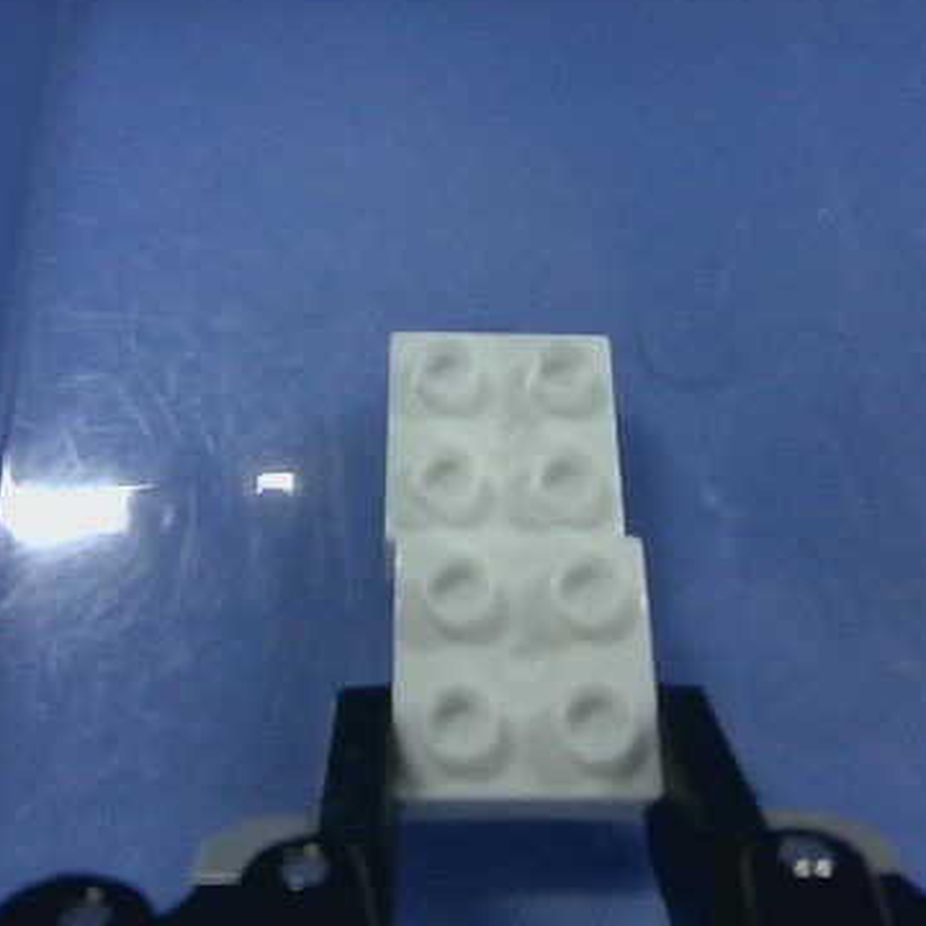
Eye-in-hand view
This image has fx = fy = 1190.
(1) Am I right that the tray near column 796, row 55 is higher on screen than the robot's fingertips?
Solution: Yes.
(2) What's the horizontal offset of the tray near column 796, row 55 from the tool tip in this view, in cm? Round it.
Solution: 6 cm to the right, roughly.
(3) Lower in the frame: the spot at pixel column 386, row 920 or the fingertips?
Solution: The spot at pixel column 386, row 920 is lower in the frame.
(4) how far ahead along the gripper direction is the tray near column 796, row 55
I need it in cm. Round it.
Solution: 8 cm from the fingertips.
